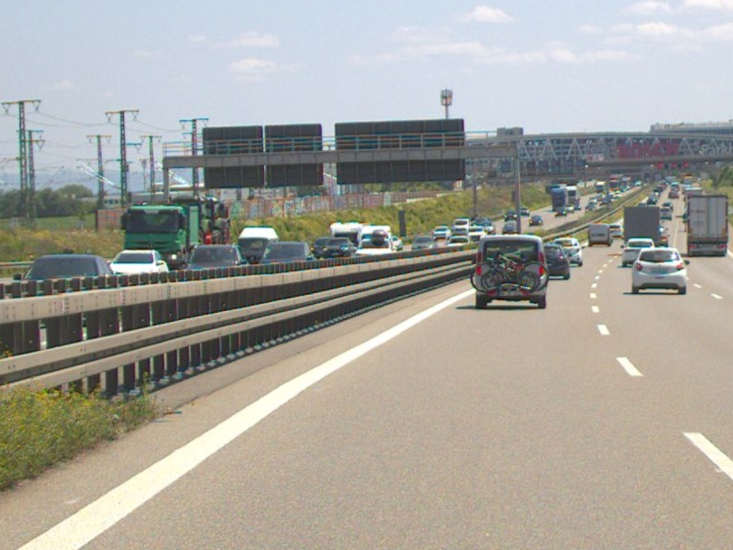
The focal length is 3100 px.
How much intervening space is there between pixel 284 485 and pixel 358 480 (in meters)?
0.90

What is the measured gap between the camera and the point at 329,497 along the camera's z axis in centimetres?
1909

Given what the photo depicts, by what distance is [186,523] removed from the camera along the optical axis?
17238mm

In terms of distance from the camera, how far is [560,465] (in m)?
22.0

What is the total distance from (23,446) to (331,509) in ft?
7.14

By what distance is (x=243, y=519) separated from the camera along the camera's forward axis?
688 inches

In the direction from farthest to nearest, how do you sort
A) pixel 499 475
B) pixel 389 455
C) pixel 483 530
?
pixel 389 455 → pixel 499 475 → pixel 483 530

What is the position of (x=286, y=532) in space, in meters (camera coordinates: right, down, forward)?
(-0.43, 1.38, 16.81)

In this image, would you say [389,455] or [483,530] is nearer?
[483,530]

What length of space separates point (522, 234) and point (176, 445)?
51.6 m

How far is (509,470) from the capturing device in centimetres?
2154

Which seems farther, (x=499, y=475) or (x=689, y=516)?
(x=499, y=475)

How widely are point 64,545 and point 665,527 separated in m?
3.47

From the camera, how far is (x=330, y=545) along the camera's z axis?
632 inches

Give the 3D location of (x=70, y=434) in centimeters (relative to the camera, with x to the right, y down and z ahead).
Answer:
(-203, 109, 2138)

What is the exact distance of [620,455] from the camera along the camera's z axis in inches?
914

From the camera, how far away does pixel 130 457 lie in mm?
22615

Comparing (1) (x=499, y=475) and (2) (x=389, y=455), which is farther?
(2) (x=389, y=455)

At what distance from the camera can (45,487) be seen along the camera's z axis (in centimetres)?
1957

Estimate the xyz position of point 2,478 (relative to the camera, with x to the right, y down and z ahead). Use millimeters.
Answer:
(-2135, 1189, 18266)

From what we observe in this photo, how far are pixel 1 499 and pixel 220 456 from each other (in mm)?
4622

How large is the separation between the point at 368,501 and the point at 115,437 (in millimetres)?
4879

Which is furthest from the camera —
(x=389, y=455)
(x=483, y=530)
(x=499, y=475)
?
(x=389, y=455)
